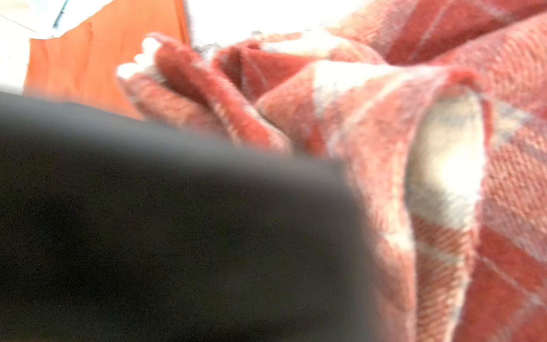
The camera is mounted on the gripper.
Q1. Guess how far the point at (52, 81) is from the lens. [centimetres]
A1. It's 38.7 cm away.

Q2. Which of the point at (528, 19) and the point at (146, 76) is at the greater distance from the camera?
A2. Farther: the point at (146, 76)

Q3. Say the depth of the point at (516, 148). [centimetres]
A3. Depth: 7.8 cm.

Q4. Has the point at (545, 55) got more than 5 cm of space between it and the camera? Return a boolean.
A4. true

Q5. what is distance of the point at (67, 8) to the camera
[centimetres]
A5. It's 40.6 cm away.

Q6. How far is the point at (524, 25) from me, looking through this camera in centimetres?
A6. Around 7.8 cm.

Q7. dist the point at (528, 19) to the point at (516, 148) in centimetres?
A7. Roughly 3.8 cm.

